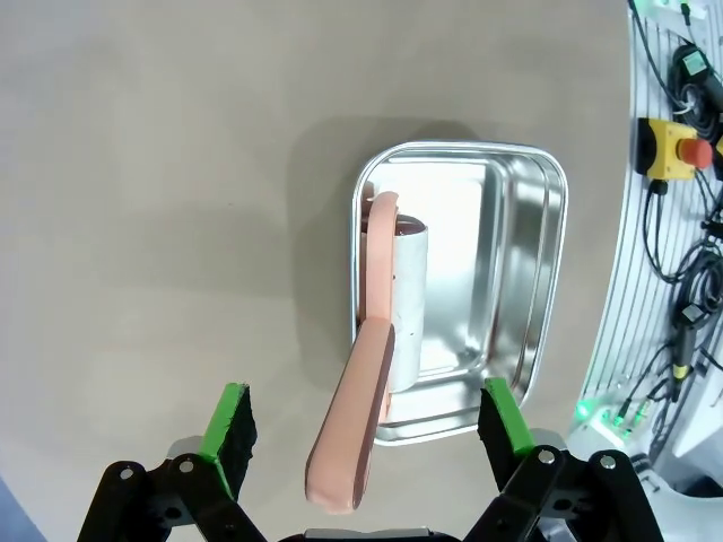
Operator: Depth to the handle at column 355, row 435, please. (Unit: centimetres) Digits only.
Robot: 12.7
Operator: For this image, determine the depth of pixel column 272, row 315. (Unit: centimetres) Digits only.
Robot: 26.0
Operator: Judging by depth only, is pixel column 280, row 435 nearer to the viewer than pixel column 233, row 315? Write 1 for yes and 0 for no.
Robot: 0
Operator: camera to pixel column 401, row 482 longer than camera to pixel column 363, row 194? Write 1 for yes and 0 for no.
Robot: 1
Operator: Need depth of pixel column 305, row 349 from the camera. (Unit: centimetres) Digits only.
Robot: 27.4
